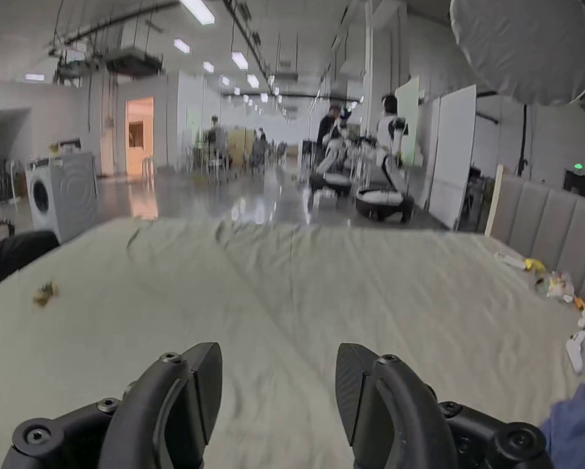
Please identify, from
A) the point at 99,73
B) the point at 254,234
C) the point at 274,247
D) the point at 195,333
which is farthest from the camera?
the point at 99,73

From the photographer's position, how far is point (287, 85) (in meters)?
6.745

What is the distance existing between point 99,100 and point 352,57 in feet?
24.356

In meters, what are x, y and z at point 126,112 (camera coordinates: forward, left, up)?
(5.613, 4.826, 3.636)

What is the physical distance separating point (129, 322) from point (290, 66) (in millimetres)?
8209

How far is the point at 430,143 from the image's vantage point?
3.296 m

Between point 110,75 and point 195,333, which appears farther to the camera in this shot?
point 110,75

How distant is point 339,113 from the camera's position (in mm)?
3818

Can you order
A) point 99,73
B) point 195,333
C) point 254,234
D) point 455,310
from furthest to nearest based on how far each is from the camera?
point 99,73 → point 254,234 → point 455,310 → point 195,333

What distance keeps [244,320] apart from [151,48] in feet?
26.462

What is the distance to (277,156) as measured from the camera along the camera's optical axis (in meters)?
6.889

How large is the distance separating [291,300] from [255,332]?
0.427ft

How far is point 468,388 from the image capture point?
29.4 cm

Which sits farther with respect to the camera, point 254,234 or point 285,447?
point 254,234

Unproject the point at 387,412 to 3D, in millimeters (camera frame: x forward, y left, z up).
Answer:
(63, -32, -57)

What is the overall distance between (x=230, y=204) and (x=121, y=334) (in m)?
3.321

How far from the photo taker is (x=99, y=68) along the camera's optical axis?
176.80 inches

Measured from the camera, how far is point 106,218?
8.905ft

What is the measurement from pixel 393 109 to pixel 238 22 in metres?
4.226

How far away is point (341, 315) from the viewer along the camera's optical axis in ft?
1.609

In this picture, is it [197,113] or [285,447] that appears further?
[197,113]

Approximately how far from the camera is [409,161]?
11.468 feet

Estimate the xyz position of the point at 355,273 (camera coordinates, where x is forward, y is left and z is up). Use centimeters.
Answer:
(67.0, -17.6, -10.9)
